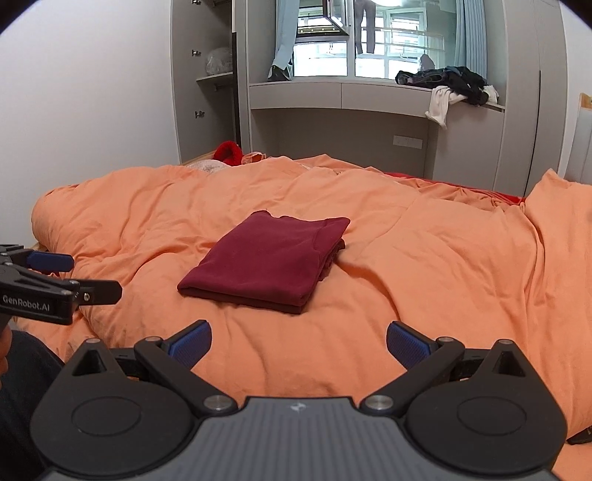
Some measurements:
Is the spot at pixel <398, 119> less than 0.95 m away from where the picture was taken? no
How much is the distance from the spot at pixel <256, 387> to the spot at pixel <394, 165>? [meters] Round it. approx 2.4 m
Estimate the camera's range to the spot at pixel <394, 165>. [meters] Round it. Depth: 2.2 m.
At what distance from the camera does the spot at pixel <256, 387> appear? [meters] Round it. 0.3 m, roughly.
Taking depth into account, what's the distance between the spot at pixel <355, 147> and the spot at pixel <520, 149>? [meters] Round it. It's about 1.4 m.
